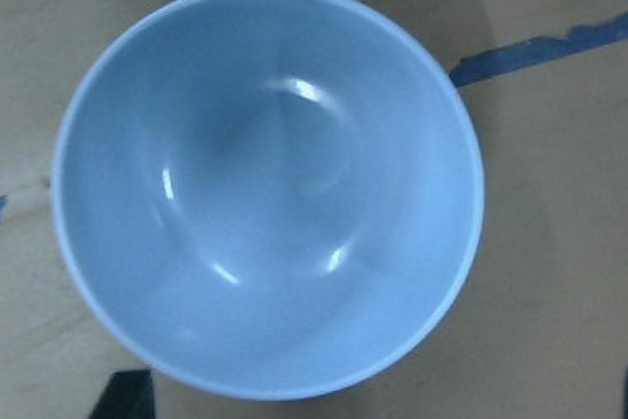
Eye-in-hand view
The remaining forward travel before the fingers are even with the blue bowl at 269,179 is 13.0cm.
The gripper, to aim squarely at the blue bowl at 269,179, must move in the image up.
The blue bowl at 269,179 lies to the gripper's left.
